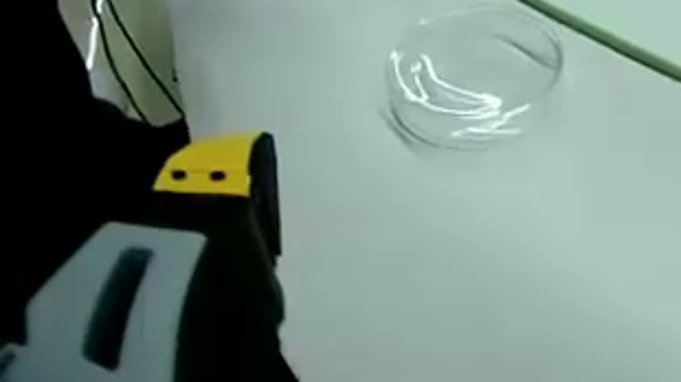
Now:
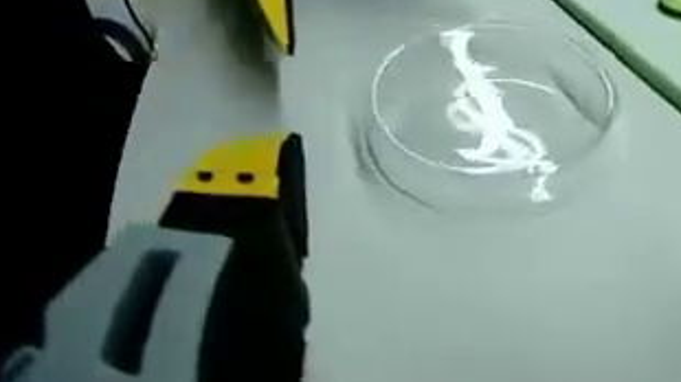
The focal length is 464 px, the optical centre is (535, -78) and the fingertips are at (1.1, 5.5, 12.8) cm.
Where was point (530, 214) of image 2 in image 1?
[514, 142]
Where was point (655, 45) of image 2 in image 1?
[572, 0]
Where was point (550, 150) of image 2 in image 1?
[517, 98]
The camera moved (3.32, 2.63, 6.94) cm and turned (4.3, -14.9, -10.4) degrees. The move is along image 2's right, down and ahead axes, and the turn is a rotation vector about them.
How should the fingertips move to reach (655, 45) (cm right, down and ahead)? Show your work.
Same point in image 1: (572, 0)
Lens distortion: too large to triangulate
Depth by eye ~ 24.7 cm
Right of the camera ~ 6.7 cm
Down from the camera ~ 6.8 cm
From the fingertips = (right, down, depth) - fingertips = (6.7, 6.8, 24.7) - (1.1, 5.5, 12.8) = (5.6, 1.3, 11.9) cm
Between the fingers? no
